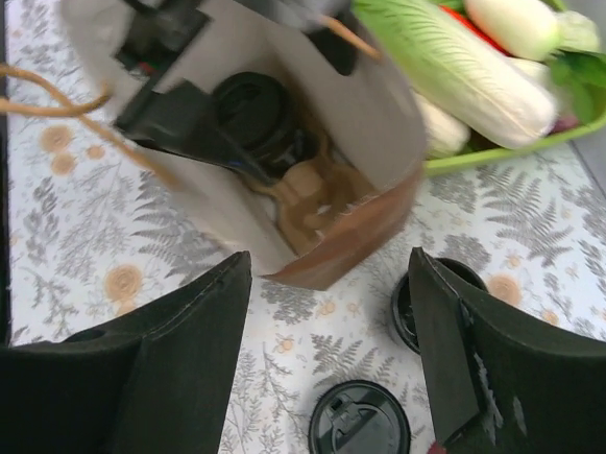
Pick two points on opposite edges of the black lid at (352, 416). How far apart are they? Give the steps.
Real size ≈ 8.7 cm
Opposite edges: (312, 416), (406, 416)
Apparent size = 406 - 312 = 94 px
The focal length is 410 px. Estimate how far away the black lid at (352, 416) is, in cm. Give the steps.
Distance = focal length · real size / apparent size = 410 · 8.7 / 94 = 37.9 cm
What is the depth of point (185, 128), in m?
0.132
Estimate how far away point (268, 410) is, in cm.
40.8
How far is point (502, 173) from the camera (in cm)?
53.2
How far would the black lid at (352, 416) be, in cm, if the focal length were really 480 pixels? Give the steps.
Distance = focal length · real size / apparent size = 480 · 8.7 / 94 = 44.4 cm
